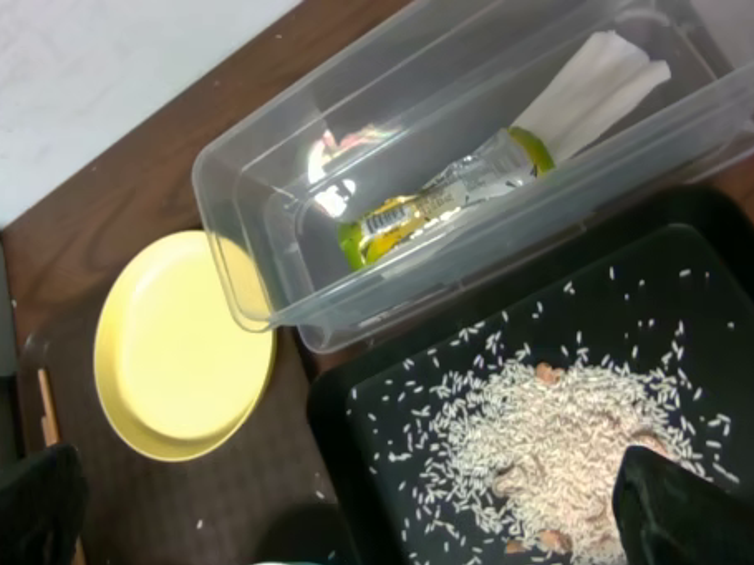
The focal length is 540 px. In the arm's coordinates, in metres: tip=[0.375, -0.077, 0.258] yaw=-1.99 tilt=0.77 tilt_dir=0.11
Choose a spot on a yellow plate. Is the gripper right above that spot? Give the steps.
Yellow plate: at (179, 363)
Going straight down, the gripper lands at: (533, 437)
Error right in the picture ≈ -0.278 m
Error up in the picture ≈ 0.054 m
Picture right, in the arm's axes = (cos(yaw), sin(yaw)) = (cos(-1.99), sin(-1.99)) = (-0.407, -0.913)
Picture up, in the arm's axes = (-sin(yaw), cos(yaw)) = (0.913, -0.407)
Move = error right × picture right + error up × picture up = -0.278 × (-0.407, -0.913) + 0.054 × (0.913, -0.407) = (0.162, 0.232) m
Goal = tip + move = (0.375, -0.077) + (0.162, 0.232) = (0.537, 0.155) m
Distance to move = √(0.162² + 0.232²) = 0.283 m
Lined up (within 0.02 m)? 0.283 ≥ 0.02, so no
